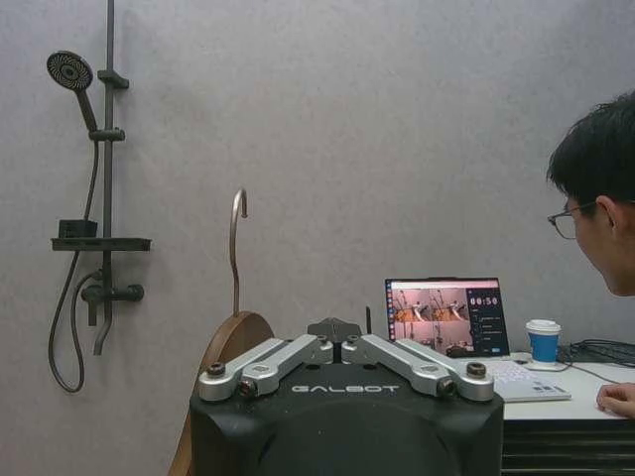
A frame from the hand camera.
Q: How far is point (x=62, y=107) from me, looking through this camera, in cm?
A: about 134.3 cm
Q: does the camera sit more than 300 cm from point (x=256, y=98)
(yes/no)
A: no
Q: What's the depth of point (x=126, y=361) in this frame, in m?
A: about 1.317 m
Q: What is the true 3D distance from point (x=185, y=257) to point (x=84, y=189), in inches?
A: about 16.6 in
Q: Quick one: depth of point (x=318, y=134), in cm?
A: about 133.0 cm
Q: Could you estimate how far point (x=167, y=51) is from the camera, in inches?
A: about 52.9 in
